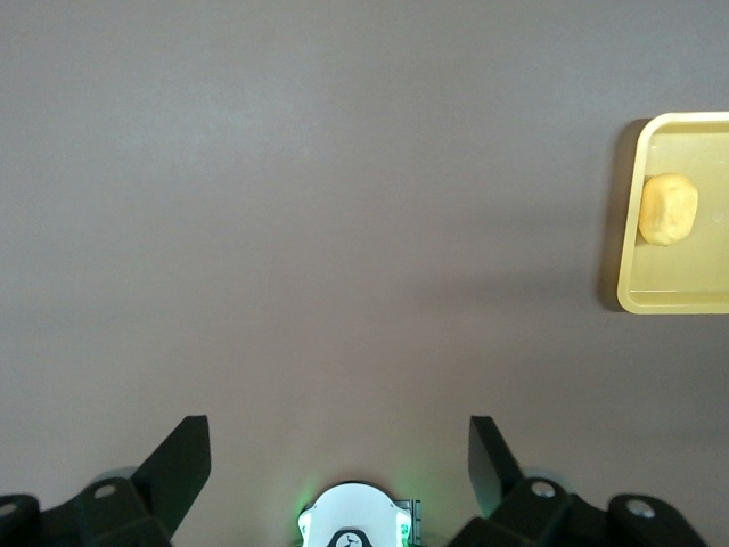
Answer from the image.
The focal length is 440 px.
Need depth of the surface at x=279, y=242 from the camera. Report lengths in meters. 0.62
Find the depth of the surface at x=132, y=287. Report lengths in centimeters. 64
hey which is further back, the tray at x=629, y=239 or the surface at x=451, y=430 surface at x=451, y=430
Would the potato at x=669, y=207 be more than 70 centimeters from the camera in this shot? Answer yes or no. no
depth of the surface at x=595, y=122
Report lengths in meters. 0.57
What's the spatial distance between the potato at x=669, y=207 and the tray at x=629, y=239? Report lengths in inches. 2
